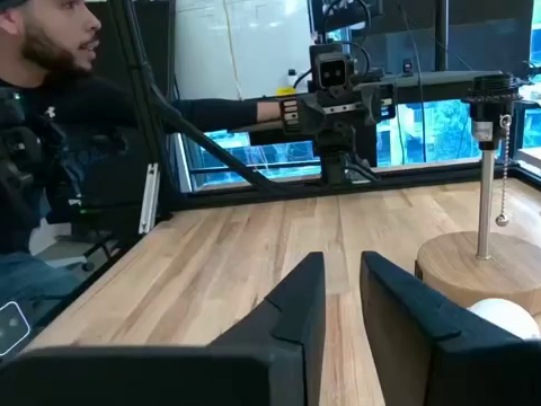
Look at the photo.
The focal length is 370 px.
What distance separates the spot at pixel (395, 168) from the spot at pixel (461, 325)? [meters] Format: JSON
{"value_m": 0.800}

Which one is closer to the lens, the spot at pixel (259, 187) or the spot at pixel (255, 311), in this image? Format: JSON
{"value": "spot at pixel (255, 311)"}

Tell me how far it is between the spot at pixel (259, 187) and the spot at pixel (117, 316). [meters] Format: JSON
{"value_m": 0.402}

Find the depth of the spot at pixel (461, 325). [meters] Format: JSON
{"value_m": 0.060}

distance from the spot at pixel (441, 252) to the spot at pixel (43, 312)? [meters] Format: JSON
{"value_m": 0.503}

